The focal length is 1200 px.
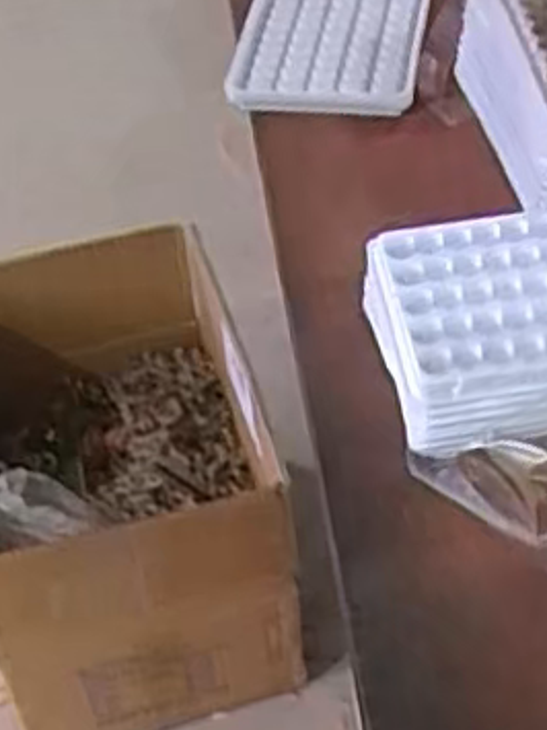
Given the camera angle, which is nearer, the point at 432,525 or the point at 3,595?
the point at 432,525

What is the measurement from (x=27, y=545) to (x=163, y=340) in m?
0.43

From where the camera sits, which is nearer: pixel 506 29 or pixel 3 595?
pixel 506 29

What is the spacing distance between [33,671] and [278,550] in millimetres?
246

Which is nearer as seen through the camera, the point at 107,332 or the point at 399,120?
the point at 399,120

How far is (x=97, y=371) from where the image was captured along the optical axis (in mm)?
1371

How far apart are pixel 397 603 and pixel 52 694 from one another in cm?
71.8

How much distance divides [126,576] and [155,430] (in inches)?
10.65

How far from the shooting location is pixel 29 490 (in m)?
1.11

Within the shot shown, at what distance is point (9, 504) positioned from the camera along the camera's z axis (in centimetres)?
101.7

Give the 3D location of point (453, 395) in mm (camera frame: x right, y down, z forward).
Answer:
(66, 12, 442)

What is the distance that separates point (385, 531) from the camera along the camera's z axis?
43.9 centimetres

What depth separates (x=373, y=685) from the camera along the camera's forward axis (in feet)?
1.31

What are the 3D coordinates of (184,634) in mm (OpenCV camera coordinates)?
(-78, 236, 1042)

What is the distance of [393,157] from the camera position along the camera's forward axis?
23.35 inches

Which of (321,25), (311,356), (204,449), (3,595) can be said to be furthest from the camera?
(204,449)

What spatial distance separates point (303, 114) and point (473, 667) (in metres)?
0.33

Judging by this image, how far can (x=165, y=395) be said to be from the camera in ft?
4.25

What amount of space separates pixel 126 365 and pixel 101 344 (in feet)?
0.14

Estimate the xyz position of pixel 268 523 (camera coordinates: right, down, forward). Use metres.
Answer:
(-0.004, 0.131, 0.986)

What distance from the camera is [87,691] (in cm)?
107.1

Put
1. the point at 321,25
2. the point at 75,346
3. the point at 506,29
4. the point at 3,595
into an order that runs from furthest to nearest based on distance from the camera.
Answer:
the point at 75,346 > the point at 3,595 > the point at 321,25 > the point at 506,29

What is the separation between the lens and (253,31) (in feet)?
2.18
